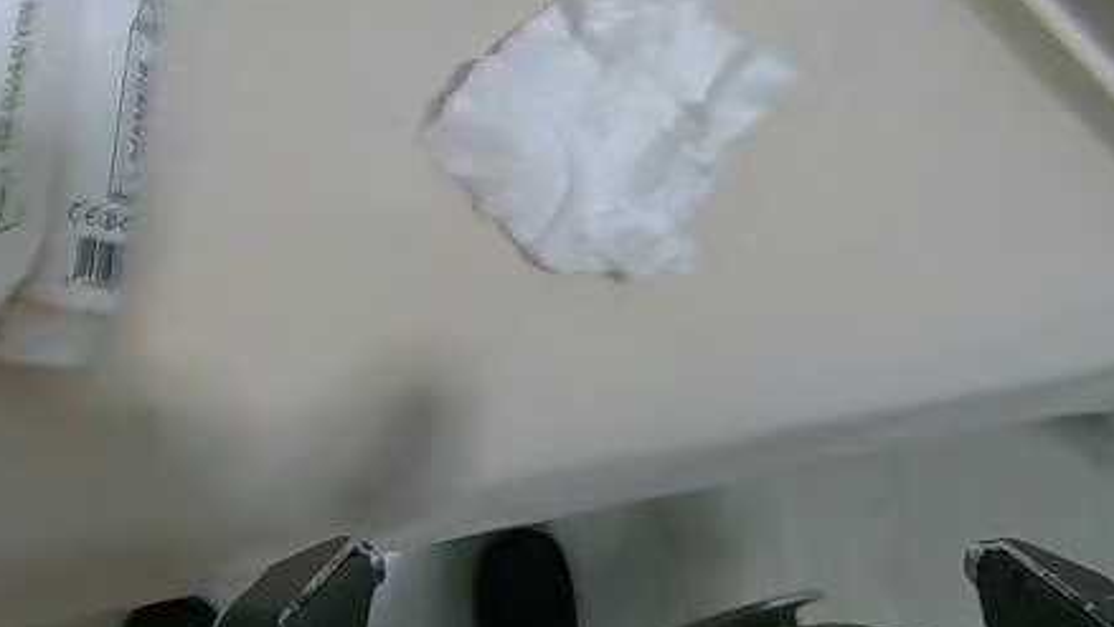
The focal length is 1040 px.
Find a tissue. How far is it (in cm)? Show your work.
Pixel: (600, 115)
Edges: (506, 36), (705, 201)
Span in pixels = sqrt((705 - 506)^2 + (201 - 36)^2) = 259 px
Actual span ≈ 6.8 cm
Depth = focal length * actual span / span in pixels = 1040 * 6.8 / 259 = 27.3 cm
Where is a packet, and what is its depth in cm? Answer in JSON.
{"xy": [39, 69], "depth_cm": 18.9}
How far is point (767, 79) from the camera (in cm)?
28.6
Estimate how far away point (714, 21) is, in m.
0.280
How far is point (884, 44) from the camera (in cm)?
30.3
